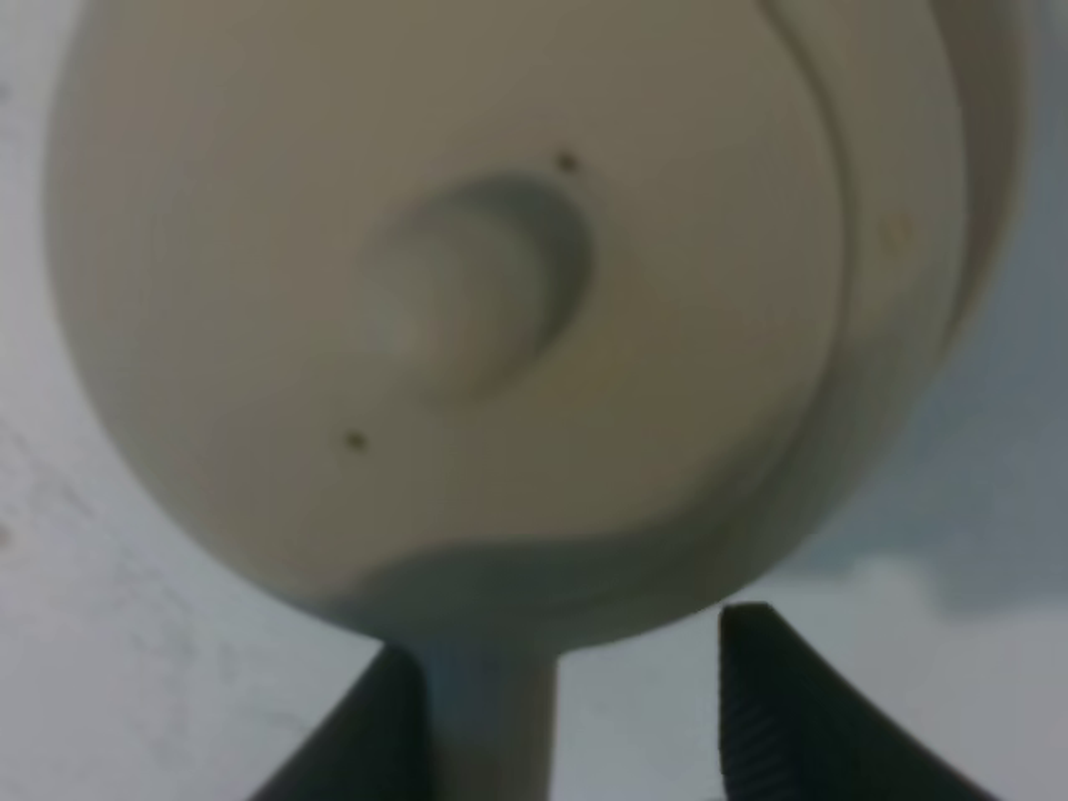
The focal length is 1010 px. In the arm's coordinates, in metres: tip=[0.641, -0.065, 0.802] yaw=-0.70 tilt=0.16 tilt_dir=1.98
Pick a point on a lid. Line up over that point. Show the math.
Lid: pixel (469, 319)
Going straight down, the gripper lands at: (558, 655)
Offset right in the image ≈ -0.008 m
Offset up in the image ≈ 0.043 m
Image right, in the arm's axes = (cos(yaw), sin(yaw)) = (cos(-0.70), sin(-0.70)) = (0.765, -0.644)
Image up, in the arm's axes = (-sin(yaw), cos(yaw)) = (0.644, 0.765)
Move = offset right · image right + offset up · image up = -0.008 · (0.765, -0.644) + 0.043 · (0.644, 0.765) = (0.022, 0.038) m
Target = tip + move = (0.641, -0.065) + (0.022, 0.038) = (0.663, -0.027) m
Length of the move = √(0.022² + 0.038²) = 0.044 m
Lined up already (within 0.02 m)? 0.044 ≥ 0.02, so no
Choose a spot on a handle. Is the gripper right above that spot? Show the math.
Handle: pixel (488, 720)
Going straight down, the gripper lands at: (558, 655)
Offset right in the image ≈ -0.006 m
Offset up in the image ≈ 0.002 m
Image right, in the arm's axes = (cos(yaw), sin(yaw)) = (cos(-0.70), sin(-0.70)) = (0.765, -0.644)
Image up, in the arm's axes = (-sin(yaw), cos(yaw)) = (0.644, 0.765)
Move = offset right · image right + offset up · image up = -0.006 · (0.765, -0.644) + 0.002 · (0.644, 0.765) = (-0.003, 0.005) m
Target = tip + move = (0.641, -0.065) + (-0.003, 0.005) = (0.638, -0.060) m
Length of the move = √((-0.003)² + 0.005²) = 0.006 m
Lined up (within 0.02 m)? 0.006 < 0.02, so yes
